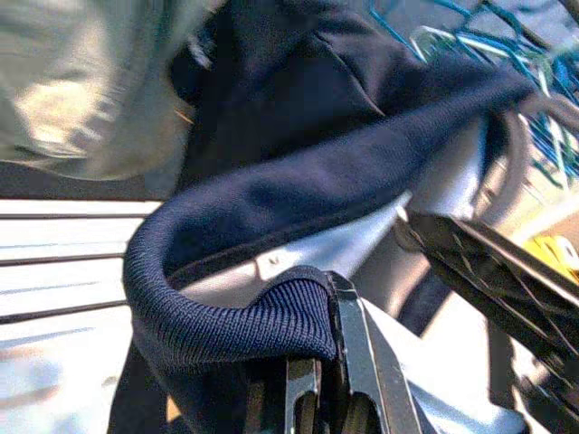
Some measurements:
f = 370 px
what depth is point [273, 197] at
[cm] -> Around 11.6 cm.
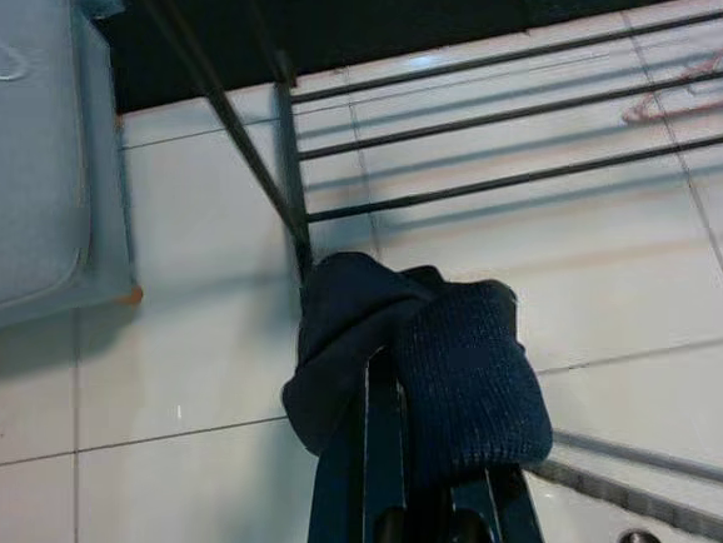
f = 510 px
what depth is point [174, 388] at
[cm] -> Around 88.8 cm.
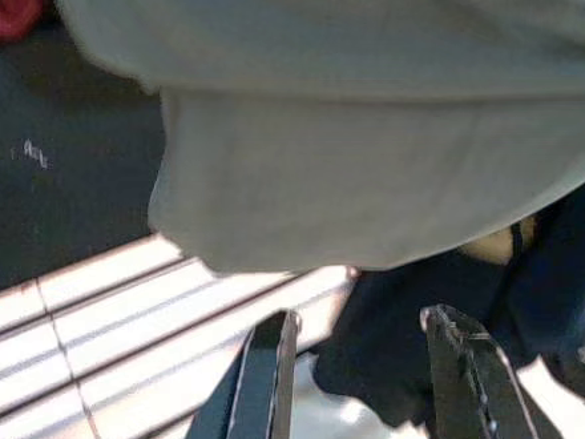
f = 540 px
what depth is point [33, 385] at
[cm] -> Around 80.0 cm.
